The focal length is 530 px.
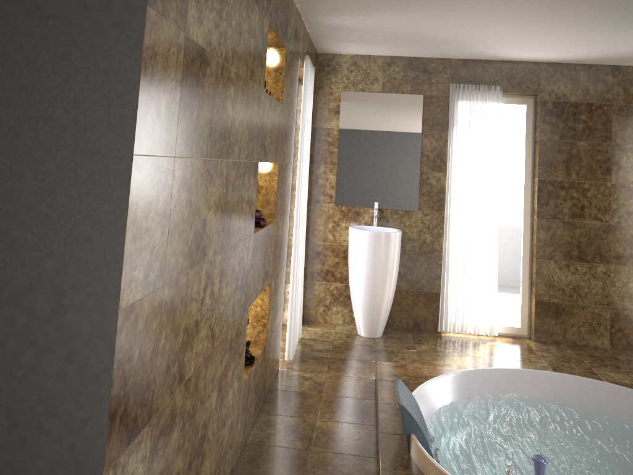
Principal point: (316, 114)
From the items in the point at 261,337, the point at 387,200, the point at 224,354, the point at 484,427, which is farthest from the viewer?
the point at 387,200

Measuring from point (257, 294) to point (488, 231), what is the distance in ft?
8.86

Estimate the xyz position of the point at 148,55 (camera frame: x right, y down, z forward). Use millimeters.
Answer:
(-411, -145, 1307)

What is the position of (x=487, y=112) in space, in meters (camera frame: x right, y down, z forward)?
(1.57, -0.02, 4.92)

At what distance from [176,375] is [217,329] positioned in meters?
0.44

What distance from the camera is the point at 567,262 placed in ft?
15.5

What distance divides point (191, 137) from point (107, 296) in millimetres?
560

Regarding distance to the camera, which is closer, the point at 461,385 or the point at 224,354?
the point at 224,354

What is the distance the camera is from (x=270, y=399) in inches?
128

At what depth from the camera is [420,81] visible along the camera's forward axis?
16.5 ft

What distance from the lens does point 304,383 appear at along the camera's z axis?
3499 mm

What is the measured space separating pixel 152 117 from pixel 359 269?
11.5 ft

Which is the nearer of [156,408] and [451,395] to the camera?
[156,408]

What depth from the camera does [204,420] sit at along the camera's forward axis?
1954mm

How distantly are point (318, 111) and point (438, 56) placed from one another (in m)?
1.23

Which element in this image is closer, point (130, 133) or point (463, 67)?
point (130, 133)

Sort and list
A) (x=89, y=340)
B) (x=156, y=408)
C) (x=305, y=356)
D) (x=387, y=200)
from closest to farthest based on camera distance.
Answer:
(x=89, y=340) < (x=156, y=408) < (x=305, y=356) < (x=387, y=200)

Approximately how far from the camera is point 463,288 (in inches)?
187

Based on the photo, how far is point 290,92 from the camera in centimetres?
360

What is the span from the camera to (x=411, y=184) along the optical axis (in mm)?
4921

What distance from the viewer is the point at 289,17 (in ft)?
11.1

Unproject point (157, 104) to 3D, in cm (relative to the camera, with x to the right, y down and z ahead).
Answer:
(-41, -3, 138)

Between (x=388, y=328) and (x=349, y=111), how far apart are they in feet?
6.55
